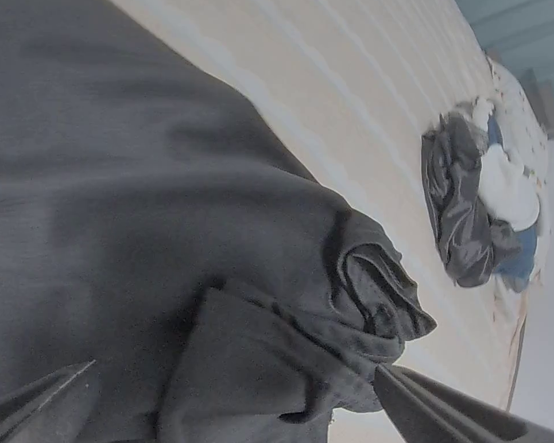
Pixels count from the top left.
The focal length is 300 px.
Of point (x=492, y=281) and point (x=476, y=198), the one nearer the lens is point (x=476, y=198).
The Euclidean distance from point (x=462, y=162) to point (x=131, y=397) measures thirty-eight centimetres.
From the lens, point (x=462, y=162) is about thirty-two centimetres away.
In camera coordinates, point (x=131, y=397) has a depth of ten centimetres.
